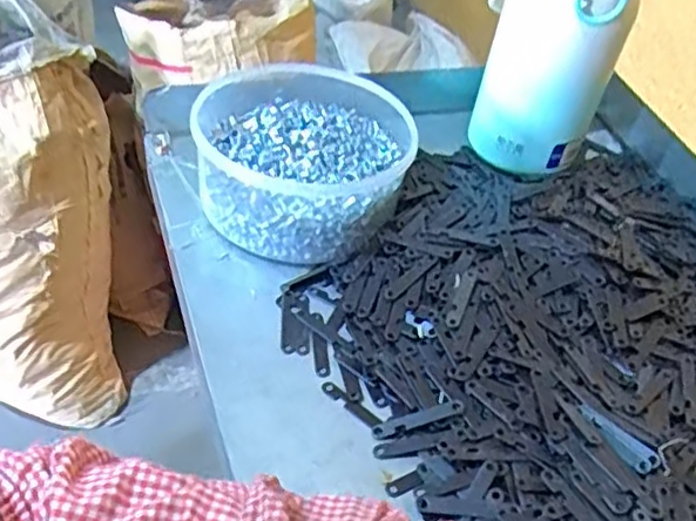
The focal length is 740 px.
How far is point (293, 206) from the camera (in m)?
0.487
